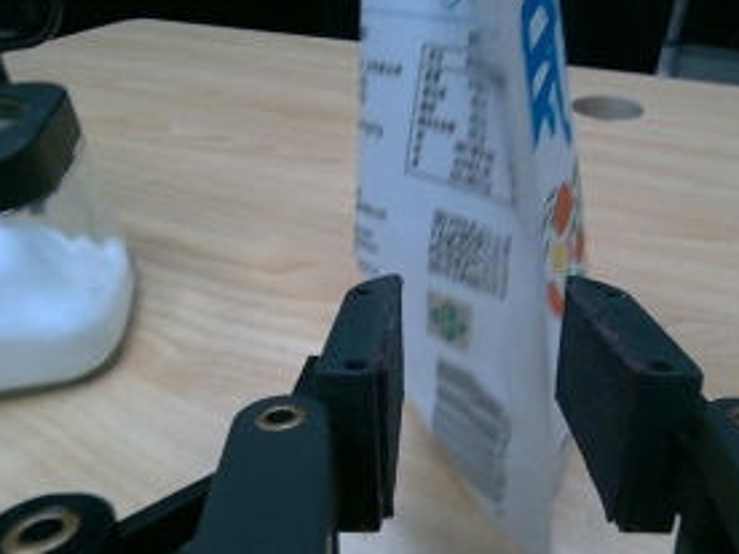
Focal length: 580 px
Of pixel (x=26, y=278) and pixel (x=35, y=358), pixel (x=35, y=358) is lower.
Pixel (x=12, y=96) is 82 millimeters above the work surface.
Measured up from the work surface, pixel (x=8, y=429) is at 0 millimeters.
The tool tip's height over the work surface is 68 millimeters.
